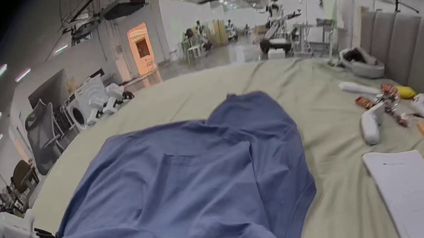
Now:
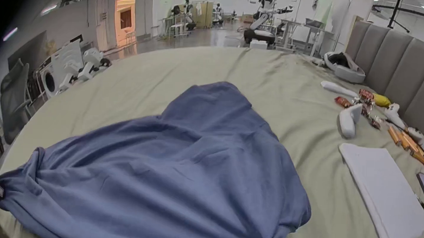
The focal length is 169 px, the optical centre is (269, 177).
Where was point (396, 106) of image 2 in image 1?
[422, 96]
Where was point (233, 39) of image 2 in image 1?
[251, 52]
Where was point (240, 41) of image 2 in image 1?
[258, 53]
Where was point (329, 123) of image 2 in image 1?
[351, 131]
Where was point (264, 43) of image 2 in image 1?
[282, 50]
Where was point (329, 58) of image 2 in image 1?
[345, 56]
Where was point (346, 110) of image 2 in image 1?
[367, 112]
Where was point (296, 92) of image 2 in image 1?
[312, 101]
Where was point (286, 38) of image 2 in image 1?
[302, 42]
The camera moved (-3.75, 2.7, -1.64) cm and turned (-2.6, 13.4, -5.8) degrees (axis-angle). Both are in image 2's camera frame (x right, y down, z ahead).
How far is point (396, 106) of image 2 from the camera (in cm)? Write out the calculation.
Same point in image 1: (422, 96)
Lens distortion: too large to triangulate
Depth by eye ≈ 48.6 cm
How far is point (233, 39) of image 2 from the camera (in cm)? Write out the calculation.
Same point in image 1: (251, 52)
Lens distortion: too large to triangulate
Depth by eye ≈ 340.9 cm
